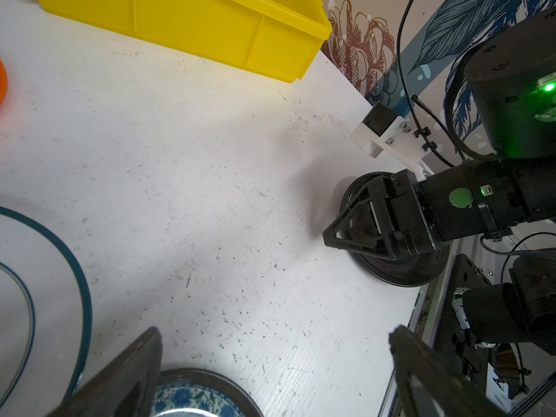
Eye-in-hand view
distance from camera to the black plate at (402, 278)? -> The depth of the black plate at (402, 278) is 30.4 centimetres.
I need the depth offset of pixel (410, 326) relative to pixel (23, 204), please. -> The depth offset of pixel (410, 326) relative to pixel (23, 204) is 12.0 centimetres.
Distance of pixel (307, 96) relative to the black plate at (402, 278)? -> The estimated distance from pixel (307, 96) to the black plate at (402, 278) is 31.2 centimetres.
Along the viewing direction, how far away is pixel (344, 379)? -> Pixel (344, 379) appears at a camera distance of 22.7 centimetres.
Pixel (450, 171) and pixel (384, 29): which is further from the camera? -> From the camera's viewpoint, the farther of pixel (450, 171) and pixel (384, 29) is pixel (384, 29).
please estimate depth for pixel (307, 96) -> As far as I can tell, pixel (307, 96) is 41.5 centimetres from the camera.
please estimate depth for pixel (408, 46) -> Along the camera's viewing axis, pixel (408, 46) is 47.5 centimetres out.
How far does pixel (23, 204) sit from pixel (408, 46)? -> The estimated distance from pixel (23, 204) to pixel (408, 46) is 63.0 centimetres.
